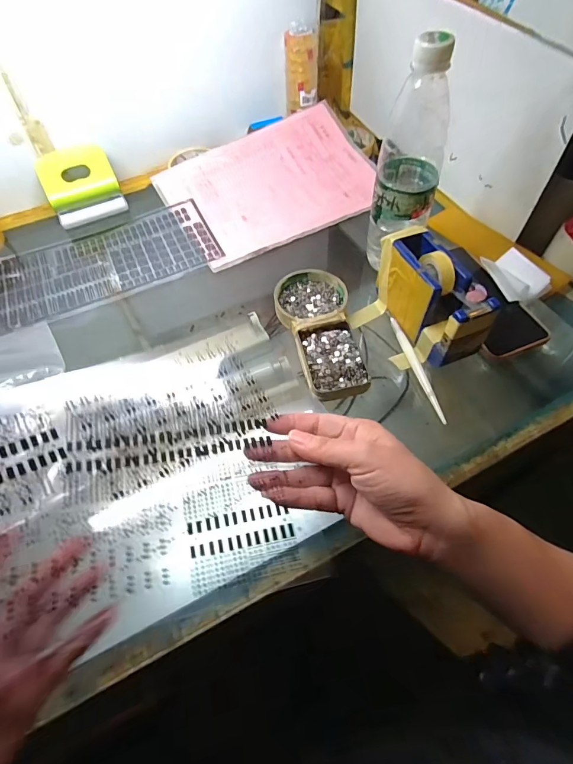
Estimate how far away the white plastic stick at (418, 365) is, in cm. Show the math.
Edges: (390, 316), (446, 424)
Real size ≈ 12.6 cm
Size in the image = sqrt((446 - 390)^2 + (424 - 316)^2) = 122 px
Focal length ≈ 400 px
Distance = focal length * real size / size in the image = 400 * 12.6 / 122 = 41.3 cm
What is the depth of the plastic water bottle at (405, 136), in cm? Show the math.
Edges: (424, 31), (378, 270)
Real size ≈ 25.5 cm
Size in the image = sqrt((424 - 378)^2 + (270 - 31)^2) = 243 px
Distance = focal length * real size / size in the image = 400 * 25.5 / 243 = 42.0 cm
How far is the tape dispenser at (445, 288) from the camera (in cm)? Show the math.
Edges: (395, 234), (475, 353)
Real size ≈ 14.7 cm
Size in the image = sqrt((475 - 395)^2 + (353 - 234)^2) = 143 px
Distance = focal length * real size / size in the image = 400 * 14.7 / 143 = 41.1 cm
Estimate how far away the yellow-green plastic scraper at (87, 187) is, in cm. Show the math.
Edges: (64, 149), (95, 222)
Real size ≈ 11.4 cm
Size in the image = sqrt((95 - 64)^2 + (222 - 149)^2) = 79 px
Distance = focal length * real size / size in the image = 400 * 11.4 / 79 = 57.7 cm
